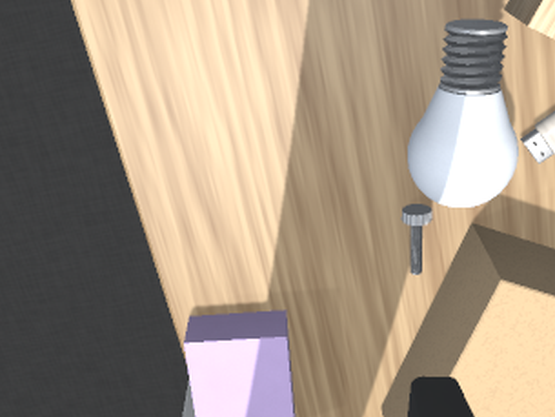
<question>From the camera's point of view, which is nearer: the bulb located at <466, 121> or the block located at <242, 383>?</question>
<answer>bulb</answer>
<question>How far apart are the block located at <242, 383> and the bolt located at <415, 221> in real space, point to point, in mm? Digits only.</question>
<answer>120</answer>
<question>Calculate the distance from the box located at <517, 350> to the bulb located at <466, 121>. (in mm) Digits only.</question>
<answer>105</answer>
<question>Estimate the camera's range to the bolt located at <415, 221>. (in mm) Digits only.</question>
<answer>381</answer>
